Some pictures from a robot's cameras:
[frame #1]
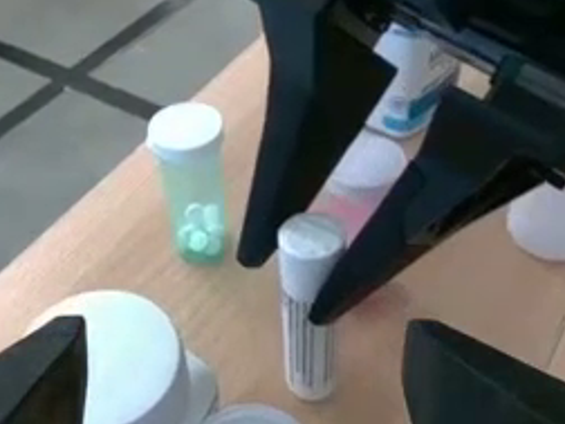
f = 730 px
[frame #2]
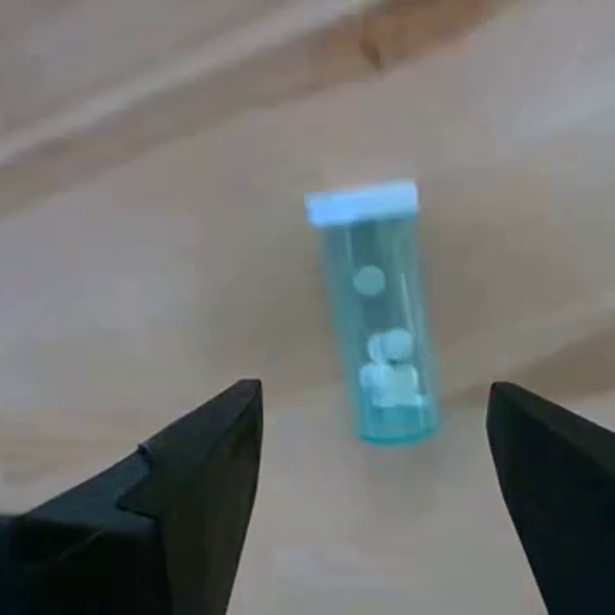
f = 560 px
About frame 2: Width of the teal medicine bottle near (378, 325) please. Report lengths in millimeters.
approximately 25 mm
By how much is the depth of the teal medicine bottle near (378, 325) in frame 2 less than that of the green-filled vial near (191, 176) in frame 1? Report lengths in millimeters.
115 mm
